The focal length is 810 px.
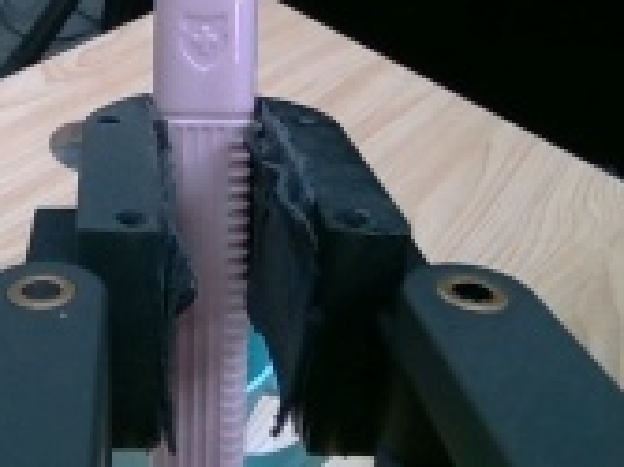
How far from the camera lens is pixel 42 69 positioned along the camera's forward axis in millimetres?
516

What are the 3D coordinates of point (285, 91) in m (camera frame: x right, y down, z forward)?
(-0.019, -0.099, 0.571)

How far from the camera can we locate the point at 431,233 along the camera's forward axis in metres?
0.501

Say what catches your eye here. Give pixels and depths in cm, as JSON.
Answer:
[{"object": "ribbed pink handle", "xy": [203, 270], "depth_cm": 9.7}]

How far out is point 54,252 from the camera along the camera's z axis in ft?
0.267

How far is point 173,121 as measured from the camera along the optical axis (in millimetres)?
93

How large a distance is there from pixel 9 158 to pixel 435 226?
252 mm

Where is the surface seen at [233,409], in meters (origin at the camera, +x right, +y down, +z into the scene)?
(-0.010, 0.021, 0.102)

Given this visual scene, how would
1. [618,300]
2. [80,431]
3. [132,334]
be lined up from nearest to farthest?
[80,431]
[132,334]
[618,300]

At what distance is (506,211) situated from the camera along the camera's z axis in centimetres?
53.7

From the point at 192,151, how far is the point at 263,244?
0.53 inches

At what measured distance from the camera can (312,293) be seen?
81 mm

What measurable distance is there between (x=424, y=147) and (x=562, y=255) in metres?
0.108

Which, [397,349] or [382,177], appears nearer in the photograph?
[397,349]

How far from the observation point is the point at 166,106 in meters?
0.093

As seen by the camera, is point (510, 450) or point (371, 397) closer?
point (510, 450)

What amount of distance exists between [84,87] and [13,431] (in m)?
0.487

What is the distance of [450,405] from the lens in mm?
69
